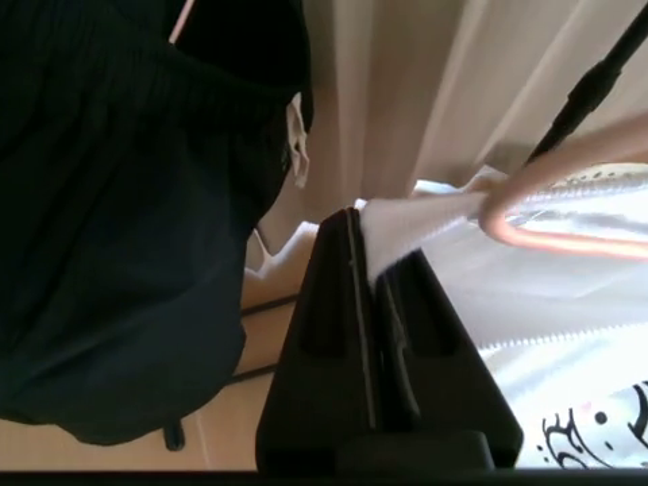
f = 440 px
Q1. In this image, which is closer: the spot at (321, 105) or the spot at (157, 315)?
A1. spot at (157, 315)

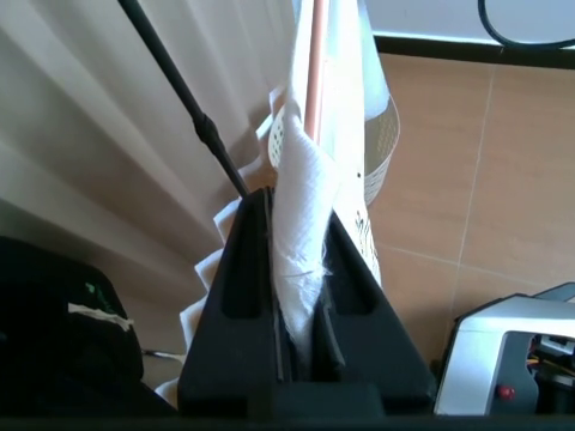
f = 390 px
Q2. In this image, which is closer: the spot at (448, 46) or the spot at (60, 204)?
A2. spot at (60, 204)

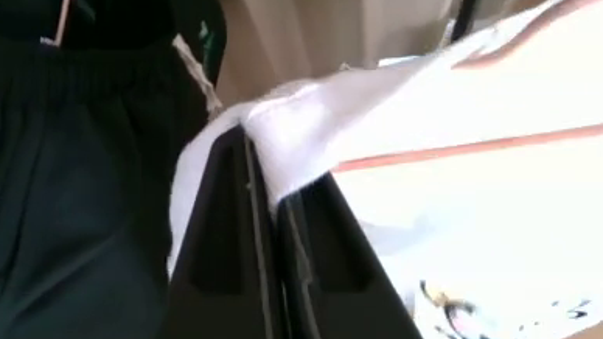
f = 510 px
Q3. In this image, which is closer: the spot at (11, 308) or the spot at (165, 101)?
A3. spot at (11, 308)

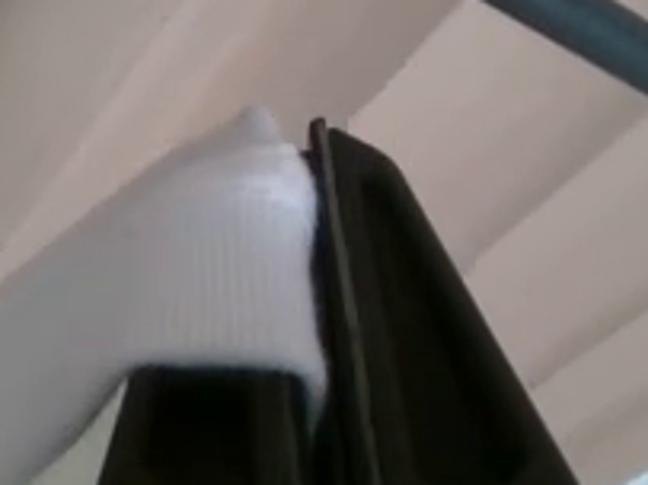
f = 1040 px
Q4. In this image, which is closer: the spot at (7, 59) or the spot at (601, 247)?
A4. spot at (7, 59)

